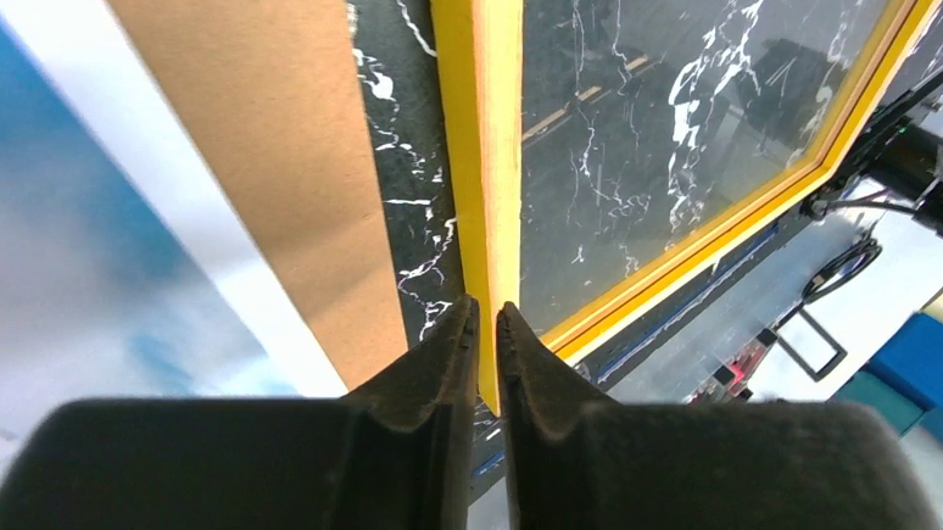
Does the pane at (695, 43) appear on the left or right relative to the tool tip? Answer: Hmm, right.
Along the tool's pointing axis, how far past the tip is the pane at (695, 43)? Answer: Around 12.2 cm forward.
